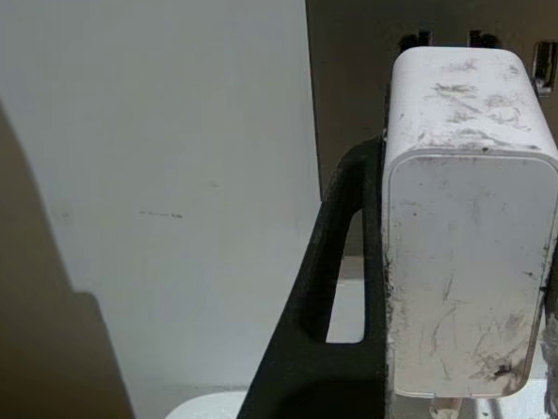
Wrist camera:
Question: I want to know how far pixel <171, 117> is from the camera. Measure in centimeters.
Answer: Close to 17.7 centimeters.

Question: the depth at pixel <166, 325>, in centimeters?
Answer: That's 21.7 centimeters.

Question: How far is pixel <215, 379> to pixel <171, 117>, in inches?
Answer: Straight line: 3.9 inches.

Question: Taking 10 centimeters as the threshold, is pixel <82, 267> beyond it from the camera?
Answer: Yes

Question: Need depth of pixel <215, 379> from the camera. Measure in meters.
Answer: About 0.227 meters.

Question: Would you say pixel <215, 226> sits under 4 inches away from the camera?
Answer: No

